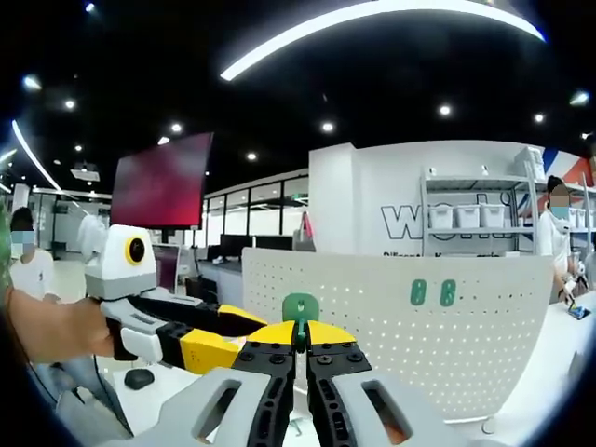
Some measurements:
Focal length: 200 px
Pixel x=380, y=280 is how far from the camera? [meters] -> 0.31
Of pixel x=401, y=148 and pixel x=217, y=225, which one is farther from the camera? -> pixel x=217, y=225
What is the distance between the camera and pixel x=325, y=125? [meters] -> 2.32
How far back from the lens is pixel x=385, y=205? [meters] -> 2.56
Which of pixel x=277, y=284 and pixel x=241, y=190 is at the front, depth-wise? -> pixel x=277, y=284
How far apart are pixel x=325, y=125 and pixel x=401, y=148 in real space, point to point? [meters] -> 1.18
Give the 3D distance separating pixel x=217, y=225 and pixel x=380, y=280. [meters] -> 5.92
